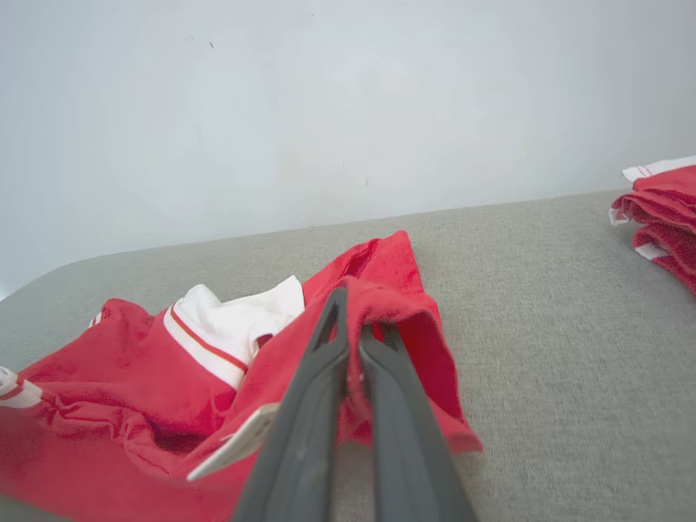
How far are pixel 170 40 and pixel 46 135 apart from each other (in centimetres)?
35.5

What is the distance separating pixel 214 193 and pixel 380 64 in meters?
0.369

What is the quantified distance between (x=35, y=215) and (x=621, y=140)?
1.132 meters

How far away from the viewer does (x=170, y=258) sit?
0.505 meters

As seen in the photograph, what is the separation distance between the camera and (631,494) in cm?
13.4

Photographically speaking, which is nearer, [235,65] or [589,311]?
[589,311]

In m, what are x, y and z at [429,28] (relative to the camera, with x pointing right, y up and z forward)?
(0.107, 0.305, 0.483)

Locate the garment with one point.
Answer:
[122,377]

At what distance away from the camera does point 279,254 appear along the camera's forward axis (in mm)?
417

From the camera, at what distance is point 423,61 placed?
0.502 metres

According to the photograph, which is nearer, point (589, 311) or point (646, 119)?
point (589, 311)

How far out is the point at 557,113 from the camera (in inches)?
19.22

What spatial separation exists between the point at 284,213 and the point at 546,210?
444 millimetres

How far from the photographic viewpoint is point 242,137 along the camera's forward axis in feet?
2.031

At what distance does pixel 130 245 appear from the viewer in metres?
0.789

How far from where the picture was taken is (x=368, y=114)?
0.553m

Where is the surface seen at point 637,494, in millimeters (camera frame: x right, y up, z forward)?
(122, -99, 133)
